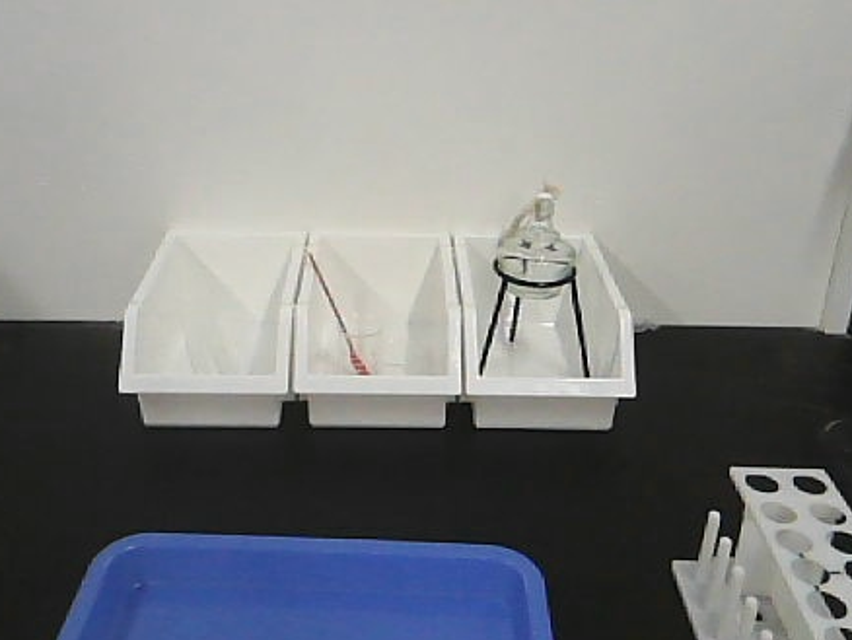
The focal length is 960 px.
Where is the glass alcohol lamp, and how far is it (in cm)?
(541, 261), 94.7 cm
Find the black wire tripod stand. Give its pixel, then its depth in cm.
(586, 362), 99.4 cm
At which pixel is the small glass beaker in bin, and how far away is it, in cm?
(362, 337), 104.4 cm
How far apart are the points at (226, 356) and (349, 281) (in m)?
0.159
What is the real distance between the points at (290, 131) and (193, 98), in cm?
10.6
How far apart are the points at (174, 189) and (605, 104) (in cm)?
46.6
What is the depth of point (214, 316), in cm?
108.2
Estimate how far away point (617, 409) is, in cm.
88.0
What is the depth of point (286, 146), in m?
1.017
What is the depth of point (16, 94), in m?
1.007
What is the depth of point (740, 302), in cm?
109.1
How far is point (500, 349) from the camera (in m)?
1.024
